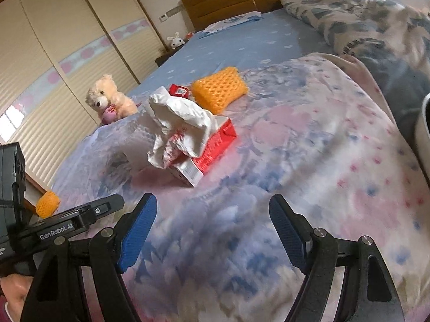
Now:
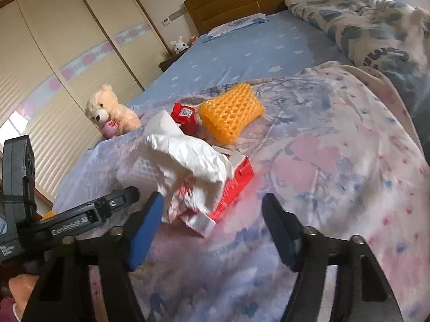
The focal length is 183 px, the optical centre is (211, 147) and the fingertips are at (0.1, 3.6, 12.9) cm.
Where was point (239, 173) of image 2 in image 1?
[223, 132]
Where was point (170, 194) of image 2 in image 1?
[165, 142]
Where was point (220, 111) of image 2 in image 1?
[209, 86]
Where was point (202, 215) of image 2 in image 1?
[191, 164]
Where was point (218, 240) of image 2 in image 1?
[205, 187]
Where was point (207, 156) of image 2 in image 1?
[196, 109]
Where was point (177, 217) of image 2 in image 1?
[170, 164]
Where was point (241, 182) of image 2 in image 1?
[225, 141]
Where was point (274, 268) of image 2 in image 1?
[253, 206]
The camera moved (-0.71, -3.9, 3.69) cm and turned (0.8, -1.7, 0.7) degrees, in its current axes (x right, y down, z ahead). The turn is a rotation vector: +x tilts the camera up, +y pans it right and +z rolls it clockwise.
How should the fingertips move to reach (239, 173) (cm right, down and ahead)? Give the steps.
Match in image 1: (223, 132)
Lens distortion: small
Corrected for the turn = (223, 132) rotated by (-0.8, 1.7, -0.7) degrees = (228, 134)
Disparity in y = 134 - 173 = -39 px
Pixels from centre = 134 - 147 = -13 px
Depth = (focal length * move down - pixels from centre * move ahead) / disparity = (183 * (-3.9) - (-13) * 3.69) / (-39) = (-713.7 - (-47.97)) / (-39) = -665.73 / (-39) = 17.1 cm
Right of the camera = (x - centre x) * depth / focal length = (239 - 211) * 17.1 / 183 = 2.6 cm
Down from the camera = (y - centre y) * depth / focal length = (173 - 147) * 17.1 / 183 = 2.4 cm
From the fingertips = (right, down, depth) - fingertips = (2.6, 2.4, 17.1) - (0.1, 3.6, 12.9) = (2.5, -1.2, 4.2) cm
Between the fingers? no
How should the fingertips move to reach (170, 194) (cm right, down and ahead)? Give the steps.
Match in image 1: (165, 142)
Lens distortion: small
Corrected for the turn = (165, 142) rotated by (-0.8, 1.7, -0.7) degrees = (171, 145)
Disparity in y = 145 - 194 = -49 px
Pixels from centre = 145 - 147 = -2 px
Depth = (focal length * move down - pixels from centre * move ahead) / disparity = (183 * (-3.9) - (-2) * 3.69) / (-49) = (-713.7 - (-7.38)) / (-49) = -706.32 / (-49) = 14.4 cm
Right of the camera ≈ -3.4 cm
Down from the camera ≈ 3.9 cm
From the fingertips = (right, down, depth) - fingertips = (-3.4, 3.9, 14.4) - (0.1, 3.6, 12.9) = (-3.5, 0.3, 1.5) cm
Between the fingers? maybe
